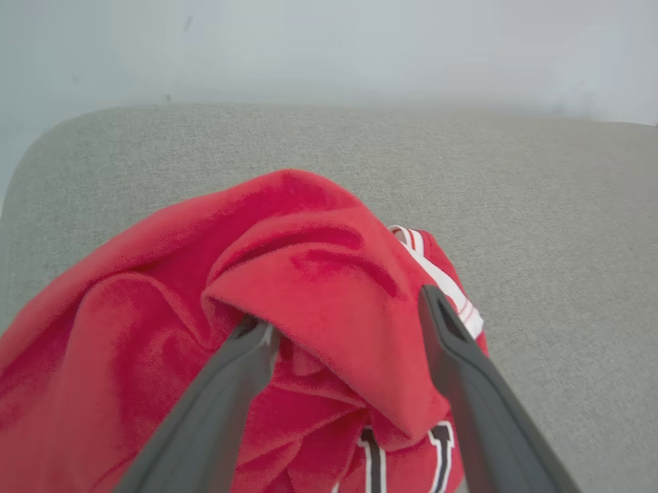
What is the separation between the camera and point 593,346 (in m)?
0.21

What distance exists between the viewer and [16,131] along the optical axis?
413 millimetres

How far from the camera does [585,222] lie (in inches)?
11.39

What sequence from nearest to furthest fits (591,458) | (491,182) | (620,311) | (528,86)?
(591,458), (620,311), (491,182), (528,86)

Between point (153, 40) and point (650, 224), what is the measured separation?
0.55 meters

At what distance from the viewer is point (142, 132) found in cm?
28.8

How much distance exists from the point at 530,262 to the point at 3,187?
0.64 metres

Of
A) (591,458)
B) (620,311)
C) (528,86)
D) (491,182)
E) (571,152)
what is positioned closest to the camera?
(591,458)

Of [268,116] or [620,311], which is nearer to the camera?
[620,311]

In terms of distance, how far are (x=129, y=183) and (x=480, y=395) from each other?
0.27m

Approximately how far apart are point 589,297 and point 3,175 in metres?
0.68

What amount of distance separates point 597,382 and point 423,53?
419 mm

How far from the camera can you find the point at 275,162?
271 millimetres

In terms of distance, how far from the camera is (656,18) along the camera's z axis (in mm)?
416

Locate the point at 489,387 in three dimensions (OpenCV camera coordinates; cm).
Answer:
(3.4, 3.0, 6.6)

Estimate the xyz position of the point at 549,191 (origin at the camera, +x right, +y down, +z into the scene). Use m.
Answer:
(0.212, -0.054, 0.307)

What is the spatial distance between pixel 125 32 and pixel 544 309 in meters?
0.46

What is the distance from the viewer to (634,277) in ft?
0.86

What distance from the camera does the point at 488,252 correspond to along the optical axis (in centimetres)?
24.6

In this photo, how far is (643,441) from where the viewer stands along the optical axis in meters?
0.18

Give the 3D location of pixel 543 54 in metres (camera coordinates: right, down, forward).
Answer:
(0.300, -0.271, 0.455)

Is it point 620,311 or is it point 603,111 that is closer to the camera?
point 620,311

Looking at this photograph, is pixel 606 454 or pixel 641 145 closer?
pixel 606 454
